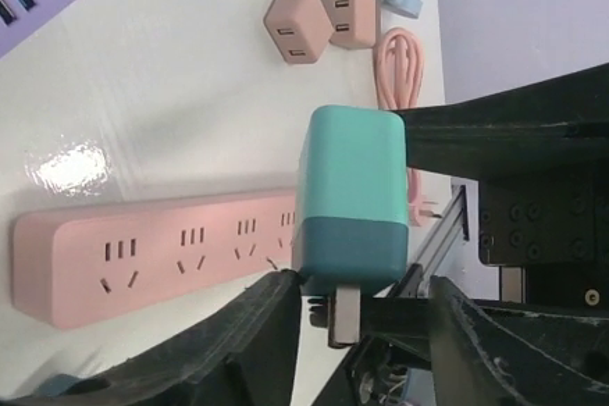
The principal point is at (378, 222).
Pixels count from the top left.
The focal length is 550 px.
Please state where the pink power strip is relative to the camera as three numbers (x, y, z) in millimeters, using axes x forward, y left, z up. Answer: (215, 115, -17)
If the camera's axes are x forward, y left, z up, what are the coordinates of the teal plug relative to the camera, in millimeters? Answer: (133, 6, -2)
